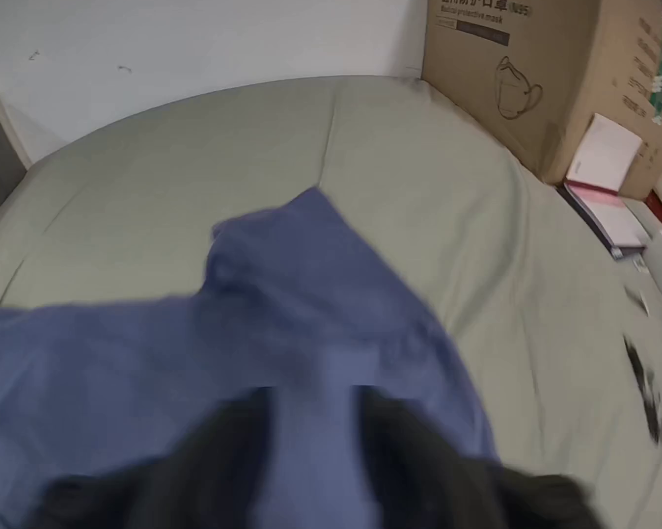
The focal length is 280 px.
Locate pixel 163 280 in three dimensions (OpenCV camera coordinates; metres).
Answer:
(-0.171, 0.015, 0.252)

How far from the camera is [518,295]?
241mm

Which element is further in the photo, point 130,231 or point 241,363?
point 130,231

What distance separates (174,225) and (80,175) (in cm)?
42.2

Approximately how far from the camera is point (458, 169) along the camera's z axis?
1.242 feet

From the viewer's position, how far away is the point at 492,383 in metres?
0.189

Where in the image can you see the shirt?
(145, 382)

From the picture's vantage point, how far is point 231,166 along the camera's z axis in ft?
1.252

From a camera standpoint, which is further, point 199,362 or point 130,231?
point 130,231

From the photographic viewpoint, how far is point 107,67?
0.525 metres

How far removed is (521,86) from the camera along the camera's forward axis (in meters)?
0.376

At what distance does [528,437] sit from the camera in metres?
0.158

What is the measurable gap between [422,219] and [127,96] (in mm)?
943

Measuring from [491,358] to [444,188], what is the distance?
230 millimetres

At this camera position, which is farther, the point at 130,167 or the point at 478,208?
the point at 130,167

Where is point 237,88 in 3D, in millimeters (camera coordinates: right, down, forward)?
(-261, -518, 681)

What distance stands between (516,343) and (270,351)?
0.695ft

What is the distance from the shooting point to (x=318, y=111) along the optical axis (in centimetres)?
51.2
